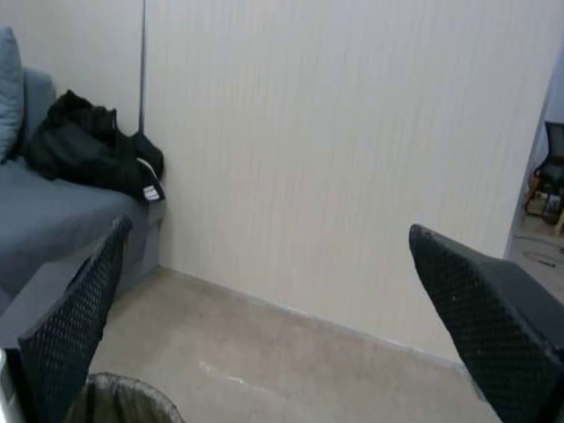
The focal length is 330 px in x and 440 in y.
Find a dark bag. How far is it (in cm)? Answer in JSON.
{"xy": [78, 145], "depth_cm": 109.3}
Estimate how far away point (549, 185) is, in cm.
396.2
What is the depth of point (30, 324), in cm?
7.0
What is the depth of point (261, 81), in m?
1.127
